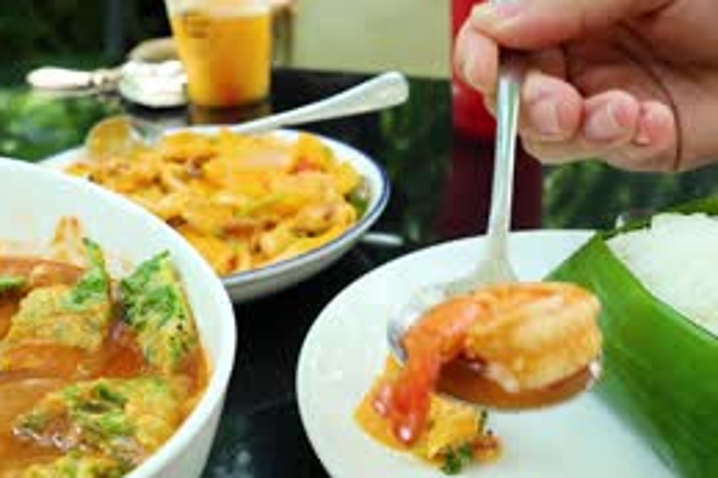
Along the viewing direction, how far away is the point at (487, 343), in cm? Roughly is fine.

45cm from the camera.

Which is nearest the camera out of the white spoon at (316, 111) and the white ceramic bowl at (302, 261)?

The white ceramic bowl, by the look of it.

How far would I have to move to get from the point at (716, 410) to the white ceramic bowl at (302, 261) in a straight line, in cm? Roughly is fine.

~20cm

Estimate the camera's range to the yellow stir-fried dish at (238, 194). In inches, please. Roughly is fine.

27in from the camera.

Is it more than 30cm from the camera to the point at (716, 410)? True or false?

true

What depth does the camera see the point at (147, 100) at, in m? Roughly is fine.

It's 0.93m away.

